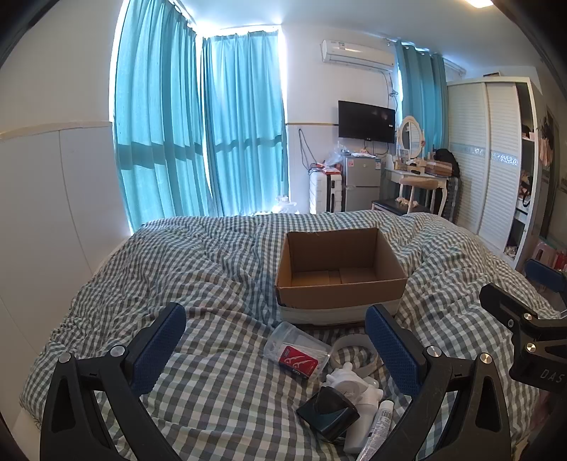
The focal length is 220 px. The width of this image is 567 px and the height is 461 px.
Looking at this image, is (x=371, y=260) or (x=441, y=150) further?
(x=441, y=150)

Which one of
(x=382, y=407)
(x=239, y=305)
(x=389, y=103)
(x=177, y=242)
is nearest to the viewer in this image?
(x=382, y=407)

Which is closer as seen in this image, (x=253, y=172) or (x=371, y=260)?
(x=371, y=260)

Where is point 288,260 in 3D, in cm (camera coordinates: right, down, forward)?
(3.0, 3.9, 48.3)

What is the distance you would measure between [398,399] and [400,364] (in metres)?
0.227

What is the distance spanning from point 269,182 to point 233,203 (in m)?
0.511

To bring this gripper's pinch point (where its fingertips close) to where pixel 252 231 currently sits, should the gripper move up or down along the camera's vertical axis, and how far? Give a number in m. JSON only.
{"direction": "up", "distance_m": 0.077}

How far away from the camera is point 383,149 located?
2220 mm

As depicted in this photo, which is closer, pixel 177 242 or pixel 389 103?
pixel 177 242

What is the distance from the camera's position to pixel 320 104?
6.685ft

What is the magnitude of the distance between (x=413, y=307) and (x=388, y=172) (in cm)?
231.3

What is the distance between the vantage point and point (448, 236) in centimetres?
50.6

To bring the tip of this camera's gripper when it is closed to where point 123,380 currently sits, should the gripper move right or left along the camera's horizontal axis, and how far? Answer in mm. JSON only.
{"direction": "left", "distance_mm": 48}

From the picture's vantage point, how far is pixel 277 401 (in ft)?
0.692

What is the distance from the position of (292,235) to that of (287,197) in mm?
2133

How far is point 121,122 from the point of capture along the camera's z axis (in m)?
0.816

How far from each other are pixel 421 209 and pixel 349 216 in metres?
1.329

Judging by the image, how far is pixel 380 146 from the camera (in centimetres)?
220.9

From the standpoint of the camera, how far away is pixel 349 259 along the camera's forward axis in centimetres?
50.5

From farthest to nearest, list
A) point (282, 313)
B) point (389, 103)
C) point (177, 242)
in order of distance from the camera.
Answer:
point (389, 103) → point (177, 242) → point (282, 313)

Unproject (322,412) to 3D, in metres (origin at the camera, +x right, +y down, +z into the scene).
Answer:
(0.053, 0.190, 0.186)

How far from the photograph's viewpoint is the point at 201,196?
1.978 m

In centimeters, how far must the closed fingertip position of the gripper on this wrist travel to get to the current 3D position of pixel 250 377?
17.0

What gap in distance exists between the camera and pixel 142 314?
0.378 meters

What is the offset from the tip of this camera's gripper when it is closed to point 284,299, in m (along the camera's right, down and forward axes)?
(0.015, 0.056, 0.212)

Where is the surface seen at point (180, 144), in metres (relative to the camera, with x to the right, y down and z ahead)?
(-0.791, -0.823, 1.576)

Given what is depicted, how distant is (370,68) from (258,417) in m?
2.996
